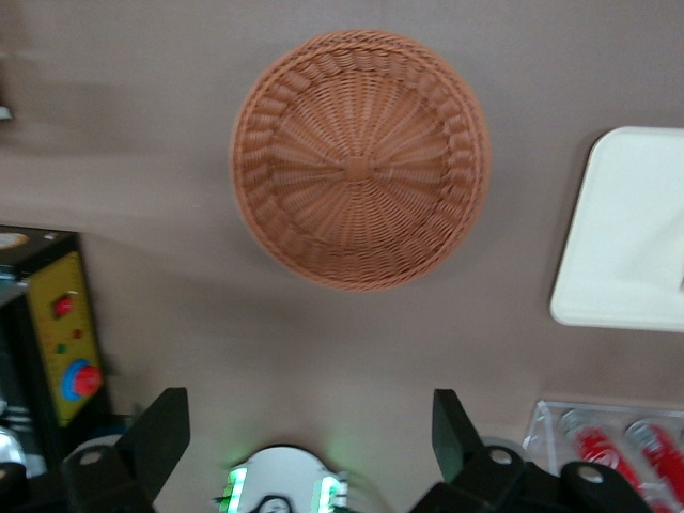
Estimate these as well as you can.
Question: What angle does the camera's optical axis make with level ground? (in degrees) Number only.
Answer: 67

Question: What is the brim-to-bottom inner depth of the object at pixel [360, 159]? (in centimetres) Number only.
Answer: 4.3

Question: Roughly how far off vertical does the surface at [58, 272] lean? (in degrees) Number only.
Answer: 3

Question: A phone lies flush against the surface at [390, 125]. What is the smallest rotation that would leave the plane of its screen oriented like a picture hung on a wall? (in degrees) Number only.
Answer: 87

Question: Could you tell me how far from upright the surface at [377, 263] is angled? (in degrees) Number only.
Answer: 38

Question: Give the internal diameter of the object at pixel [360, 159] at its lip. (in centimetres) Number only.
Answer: 27.4

